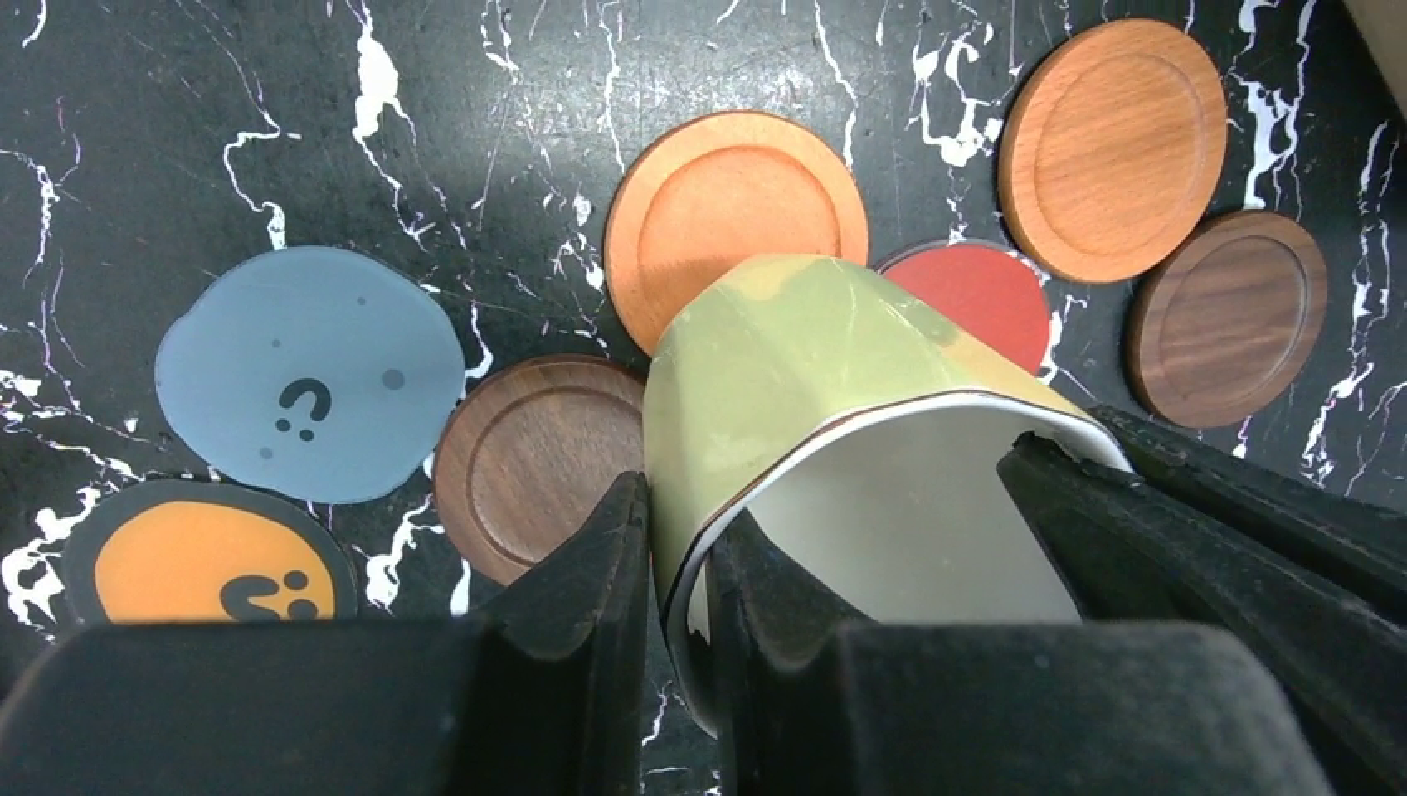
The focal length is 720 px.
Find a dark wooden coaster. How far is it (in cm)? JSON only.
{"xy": [1228, 310], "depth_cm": 28.5}
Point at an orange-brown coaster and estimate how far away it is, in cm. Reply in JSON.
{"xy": [740, 189], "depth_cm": 23.2}
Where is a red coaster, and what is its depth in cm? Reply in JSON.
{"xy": [974, 281], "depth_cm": 26.3}
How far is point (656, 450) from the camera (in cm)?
14.4
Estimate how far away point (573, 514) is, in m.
0.254
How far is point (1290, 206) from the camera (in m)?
0.283
